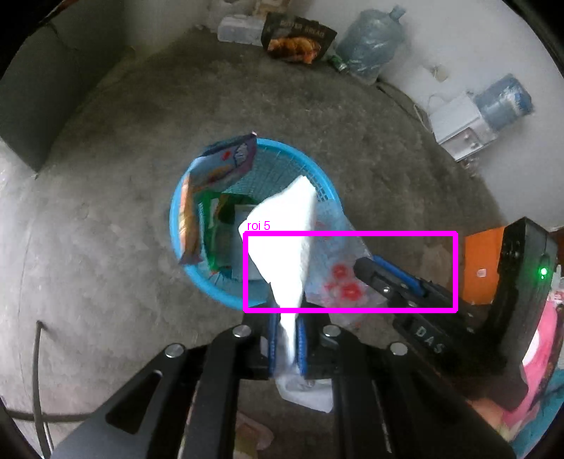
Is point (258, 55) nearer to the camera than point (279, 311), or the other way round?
point (279, 311)
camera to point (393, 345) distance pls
66 mm
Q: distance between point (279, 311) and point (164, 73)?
815 mm
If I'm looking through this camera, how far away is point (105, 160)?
400 mm
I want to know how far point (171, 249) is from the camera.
432 mm
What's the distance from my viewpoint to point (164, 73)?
494 mm
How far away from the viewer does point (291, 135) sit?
588 mm
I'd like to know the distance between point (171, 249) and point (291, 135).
449 mm
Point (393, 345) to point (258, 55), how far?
958 mm
